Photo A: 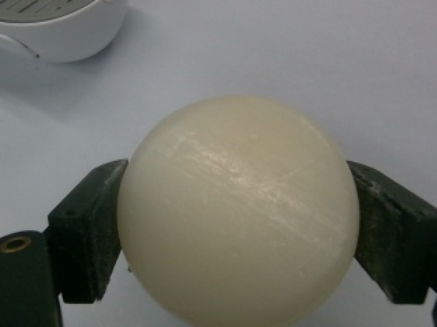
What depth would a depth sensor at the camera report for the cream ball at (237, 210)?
It's roughly 73mm from the lens.

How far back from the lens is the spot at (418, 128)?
Roughly 156mm from the viewpoint.

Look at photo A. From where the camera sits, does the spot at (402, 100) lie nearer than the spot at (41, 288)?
No

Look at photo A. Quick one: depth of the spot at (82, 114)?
176mm.

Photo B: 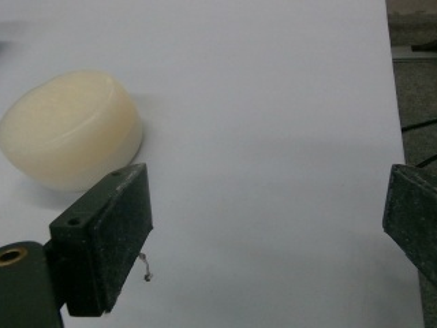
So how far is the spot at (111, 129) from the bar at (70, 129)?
roughly 17mm

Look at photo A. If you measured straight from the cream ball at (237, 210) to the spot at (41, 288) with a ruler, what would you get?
About 44mm apart.

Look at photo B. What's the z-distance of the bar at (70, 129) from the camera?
About 139mm.

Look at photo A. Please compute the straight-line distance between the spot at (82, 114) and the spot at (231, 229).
141mm

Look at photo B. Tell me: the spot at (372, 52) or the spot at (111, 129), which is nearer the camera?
The spot at (111, 129) is closer.

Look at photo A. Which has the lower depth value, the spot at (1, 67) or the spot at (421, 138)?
Should be the spot at (421, 138).

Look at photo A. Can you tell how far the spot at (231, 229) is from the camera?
Maybe 73mm.

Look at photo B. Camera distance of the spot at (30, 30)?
Depth: 324mm.

